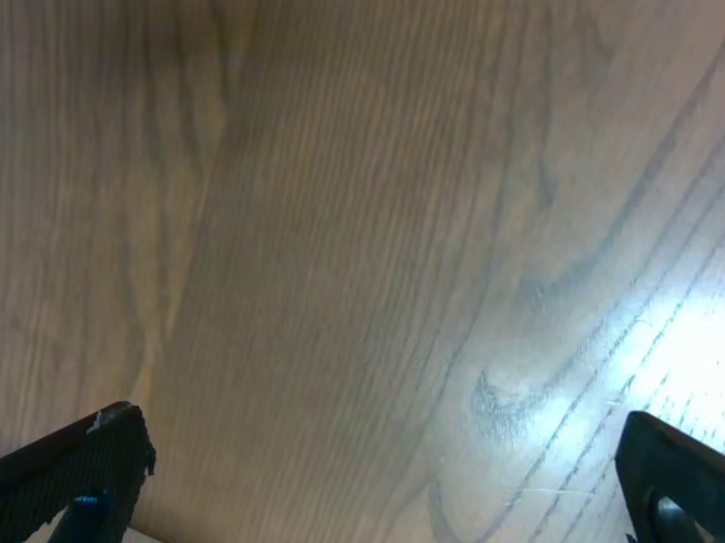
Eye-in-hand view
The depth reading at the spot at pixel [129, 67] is 10.5 in.
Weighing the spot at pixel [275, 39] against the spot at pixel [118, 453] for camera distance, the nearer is the spot at pixel [118, 453].
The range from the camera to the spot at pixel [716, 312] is 10.0 in.
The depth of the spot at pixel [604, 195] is 9.8 in.
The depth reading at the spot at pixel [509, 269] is 10.4 in.
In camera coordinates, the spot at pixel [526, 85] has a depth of 9.6 in.
